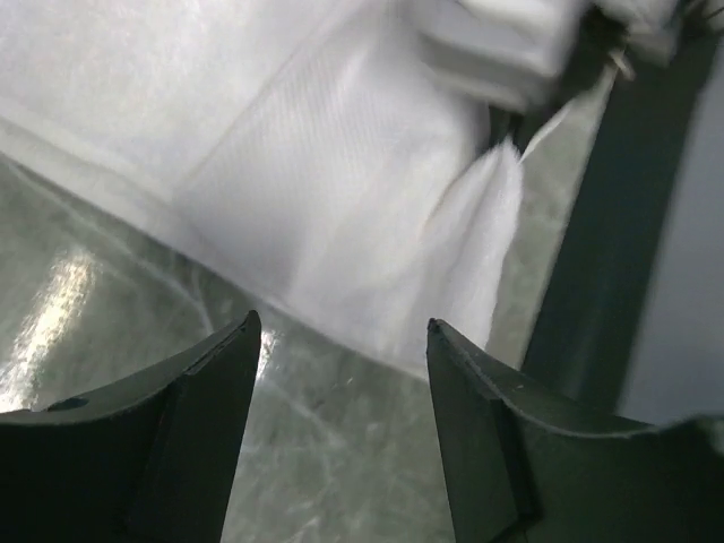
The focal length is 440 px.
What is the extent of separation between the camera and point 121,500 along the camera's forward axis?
2.56 inches

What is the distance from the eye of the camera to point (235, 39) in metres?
0.22

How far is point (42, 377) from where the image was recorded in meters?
0.20

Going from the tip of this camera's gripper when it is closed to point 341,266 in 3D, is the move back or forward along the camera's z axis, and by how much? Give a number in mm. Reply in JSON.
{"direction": "forward", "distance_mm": 101}

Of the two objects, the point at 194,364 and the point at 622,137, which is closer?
the point at 194,364

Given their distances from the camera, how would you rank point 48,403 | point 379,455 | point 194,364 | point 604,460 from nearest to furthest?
point 604,460
point 194,364
point 48,403
point 379,455

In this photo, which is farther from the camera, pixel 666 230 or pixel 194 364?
pixel 666 230

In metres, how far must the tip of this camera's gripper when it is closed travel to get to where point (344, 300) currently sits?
0.10

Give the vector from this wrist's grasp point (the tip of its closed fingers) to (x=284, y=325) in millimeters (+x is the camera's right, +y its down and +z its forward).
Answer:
(-37, 11, 104)

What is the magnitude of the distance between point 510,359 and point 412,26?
0.769 feet

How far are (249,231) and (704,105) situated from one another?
1.522 feet

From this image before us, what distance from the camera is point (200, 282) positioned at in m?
0.23

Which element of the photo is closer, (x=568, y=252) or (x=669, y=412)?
(x=568, y=252)

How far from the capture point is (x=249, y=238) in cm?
24.3

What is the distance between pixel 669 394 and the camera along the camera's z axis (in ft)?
1.34

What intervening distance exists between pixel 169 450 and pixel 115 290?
163 mm

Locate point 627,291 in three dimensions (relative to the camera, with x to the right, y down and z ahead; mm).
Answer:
(231, 15, 380)

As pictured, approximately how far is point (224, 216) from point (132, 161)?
0.166ft

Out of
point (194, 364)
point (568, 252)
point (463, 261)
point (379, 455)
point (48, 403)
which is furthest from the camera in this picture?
point (568, 252)

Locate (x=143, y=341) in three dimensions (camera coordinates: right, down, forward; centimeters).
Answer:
(-10.9, 3.4, 22.2)

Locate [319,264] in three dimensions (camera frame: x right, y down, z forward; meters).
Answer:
(-0.023, -0.006, 0.249)

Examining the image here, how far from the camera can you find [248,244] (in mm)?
243

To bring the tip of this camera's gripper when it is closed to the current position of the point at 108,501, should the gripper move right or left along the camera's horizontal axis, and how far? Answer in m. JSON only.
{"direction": "left", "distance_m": 0.030}

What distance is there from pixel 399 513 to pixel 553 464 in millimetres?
268

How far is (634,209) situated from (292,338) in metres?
0.32

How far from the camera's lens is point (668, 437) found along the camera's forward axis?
0.132ft

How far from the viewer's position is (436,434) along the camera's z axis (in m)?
0.30
